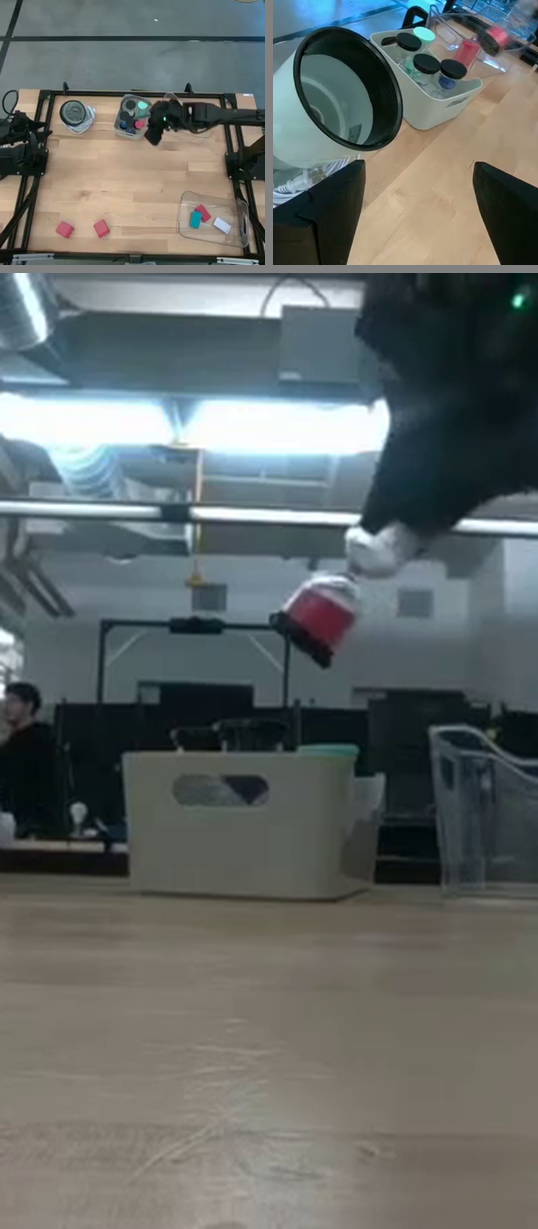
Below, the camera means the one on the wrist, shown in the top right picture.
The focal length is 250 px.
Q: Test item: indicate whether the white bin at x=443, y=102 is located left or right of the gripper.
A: Right
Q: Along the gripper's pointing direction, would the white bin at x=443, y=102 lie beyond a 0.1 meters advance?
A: Yep
